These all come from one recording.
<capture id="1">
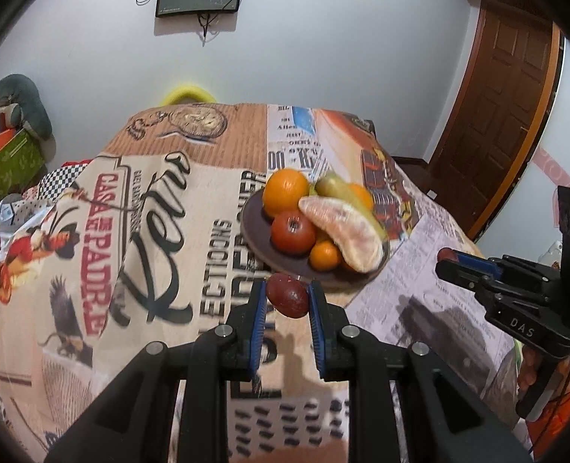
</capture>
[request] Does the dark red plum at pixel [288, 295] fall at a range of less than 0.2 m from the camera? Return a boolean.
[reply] true
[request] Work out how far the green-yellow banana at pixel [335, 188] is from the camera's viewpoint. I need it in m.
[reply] approx. 0.252 m
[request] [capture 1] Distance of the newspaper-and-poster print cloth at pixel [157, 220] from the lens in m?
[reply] approx. 0.244 m
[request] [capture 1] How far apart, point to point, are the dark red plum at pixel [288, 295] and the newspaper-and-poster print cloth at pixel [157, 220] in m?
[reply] approx. 0.209 m
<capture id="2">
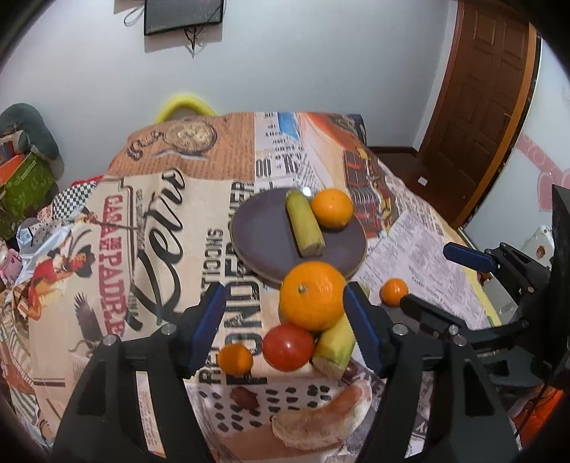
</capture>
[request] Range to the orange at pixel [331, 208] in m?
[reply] approx. 0.306 m
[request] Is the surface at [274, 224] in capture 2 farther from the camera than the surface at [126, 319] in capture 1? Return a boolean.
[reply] true
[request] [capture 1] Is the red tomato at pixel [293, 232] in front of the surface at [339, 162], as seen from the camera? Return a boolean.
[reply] true
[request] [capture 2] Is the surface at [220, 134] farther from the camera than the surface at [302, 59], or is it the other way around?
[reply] the surface at [302, 59]
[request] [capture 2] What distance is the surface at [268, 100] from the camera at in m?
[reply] approx. 1.156 m
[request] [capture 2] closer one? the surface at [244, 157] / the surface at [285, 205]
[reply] the surface at [285, 205]
